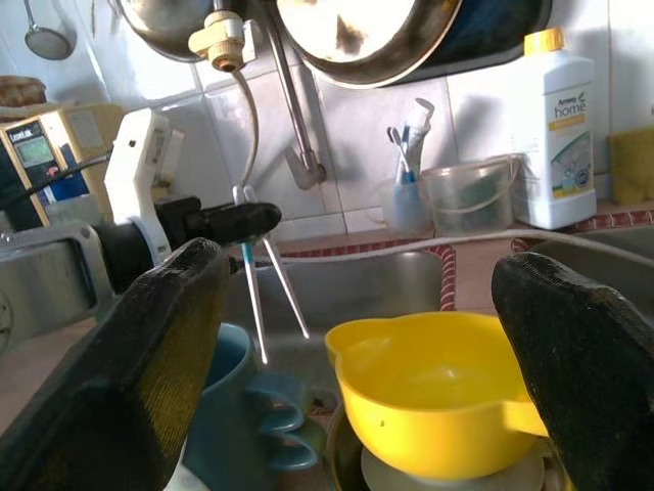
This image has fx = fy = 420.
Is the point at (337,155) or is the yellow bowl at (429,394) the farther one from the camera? the point at (337,155)
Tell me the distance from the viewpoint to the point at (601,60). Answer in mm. about 505 millimeters
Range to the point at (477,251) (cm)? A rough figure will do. about 50 centimeters
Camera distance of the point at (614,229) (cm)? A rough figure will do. about 49 centimeters
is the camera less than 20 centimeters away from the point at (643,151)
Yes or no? no
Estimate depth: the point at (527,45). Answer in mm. about 474 millimeters
